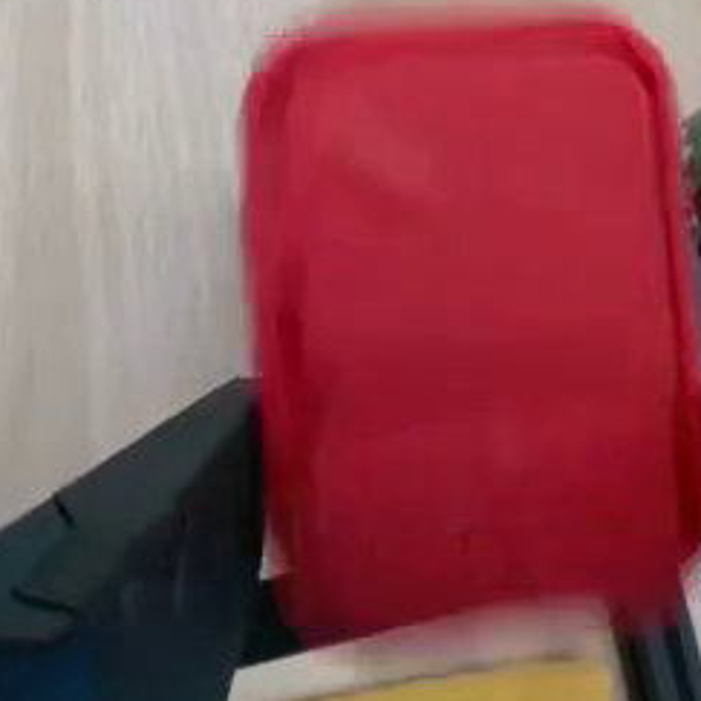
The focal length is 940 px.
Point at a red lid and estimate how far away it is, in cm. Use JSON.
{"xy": [474, 281], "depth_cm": 9.2}
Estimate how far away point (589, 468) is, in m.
0.092
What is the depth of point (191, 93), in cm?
18.5
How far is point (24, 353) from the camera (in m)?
0.162
